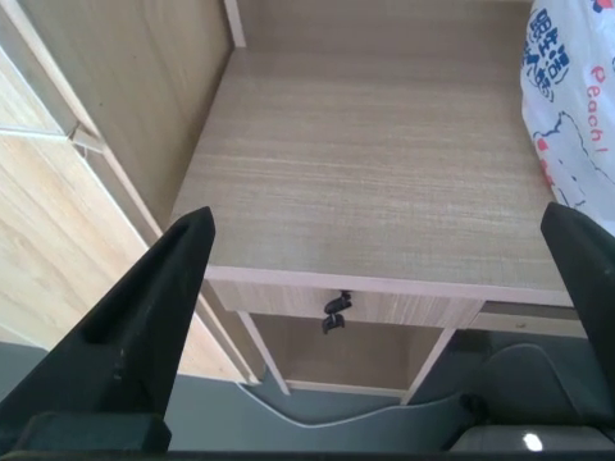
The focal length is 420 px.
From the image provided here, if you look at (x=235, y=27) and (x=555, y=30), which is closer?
(x=555, y=30)

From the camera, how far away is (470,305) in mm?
404

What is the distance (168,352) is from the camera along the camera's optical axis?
98 mm

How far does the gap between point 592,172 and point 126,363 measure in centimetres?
38.6

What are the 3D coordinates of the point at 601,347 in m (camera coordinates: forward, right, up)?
(0.096, 0.070, -0.028)

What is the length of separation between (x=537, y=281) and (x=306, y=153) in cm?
24.1

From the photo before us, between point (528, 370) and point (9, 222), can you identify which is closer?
point (9, 222)

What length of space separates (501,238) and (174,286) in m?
0.327

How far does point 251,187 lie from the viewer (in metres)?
0.406

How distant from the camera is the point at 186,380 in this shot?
0.980 meters

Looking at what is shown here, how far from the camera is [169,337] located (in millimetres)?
99

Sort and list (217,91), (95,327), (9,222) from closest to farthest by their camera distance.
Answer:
(95,327) < (9,222) < (217,91)

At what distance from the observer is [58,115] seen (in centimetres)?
29.6

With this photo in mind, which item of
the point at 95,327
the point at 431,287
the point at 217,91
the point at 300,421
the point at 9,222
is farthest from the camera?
the point at 300,421

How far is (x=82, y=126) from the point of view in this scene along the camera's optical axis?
316 millimetres

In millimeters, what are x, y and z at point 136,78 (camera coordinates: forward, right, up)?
(360, -141, 125)

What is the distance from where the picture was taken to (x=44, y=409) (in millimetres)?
71

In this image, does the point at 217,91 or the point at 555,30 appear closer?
the point at 555,30

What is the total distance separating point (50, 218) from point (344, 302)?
284 mm

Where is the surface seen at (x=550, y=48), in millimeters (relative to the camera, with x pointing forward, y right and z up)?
(381, 224, 169)

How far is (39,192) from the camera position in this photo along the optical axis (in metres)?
0.376

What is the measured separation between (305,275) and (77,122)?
0.663 feet
